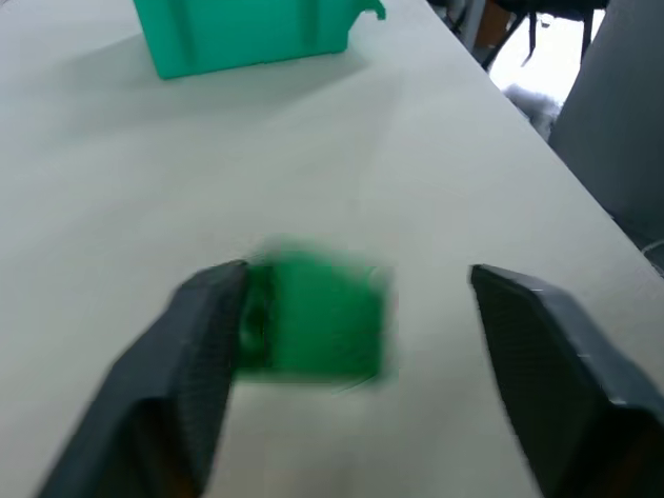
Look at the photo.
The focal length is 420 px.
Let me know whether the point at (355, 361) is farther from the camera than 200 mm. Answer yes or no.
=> no
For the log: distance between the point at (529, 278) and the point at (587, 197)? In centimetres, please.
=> I get 17.6 cm.
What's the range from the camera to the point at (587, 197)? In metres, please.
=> I'd say 0.224 m.
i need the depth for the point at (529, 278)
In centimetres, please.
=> 8.3 cm from the camera.
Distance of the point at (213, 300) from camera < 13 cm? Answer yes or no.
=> yes
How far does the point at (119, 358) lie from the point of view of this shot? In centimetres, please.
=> The point at (119, 358) sits about 6.2 cm away.
